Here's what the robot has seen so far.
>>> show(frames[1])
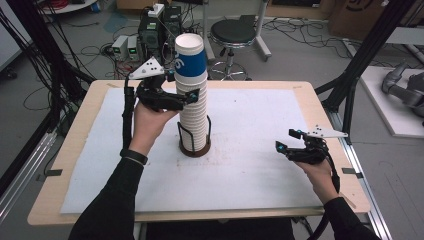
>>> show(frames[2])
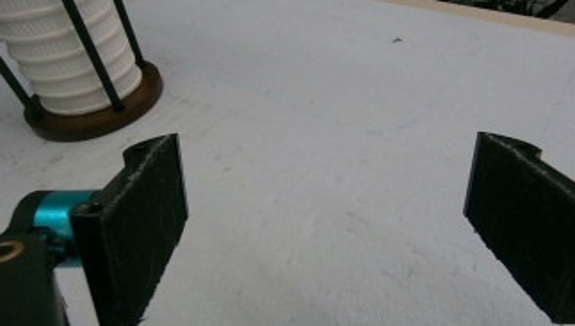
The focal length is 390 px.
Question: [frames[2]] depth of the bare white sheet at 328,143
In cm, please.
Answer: The bare white sheet at 328,143 sits about 25.3 cm away.

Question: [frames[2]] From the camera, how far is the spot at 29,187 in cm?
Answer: Depth: 25.2 cm.

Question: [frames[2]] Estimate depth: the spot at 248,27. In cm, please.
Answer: That's 40.3 cm.

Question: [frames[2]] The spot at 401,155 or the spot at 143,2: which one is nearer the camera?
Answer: The spot at 401,155 is nearer the lens.

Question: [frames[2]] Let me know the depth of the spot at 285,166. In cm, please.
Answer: Roughly 24.1 cm.

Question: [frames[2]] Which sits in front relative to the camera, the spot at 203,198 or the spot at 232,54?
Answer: Should be the spot at 203,198.

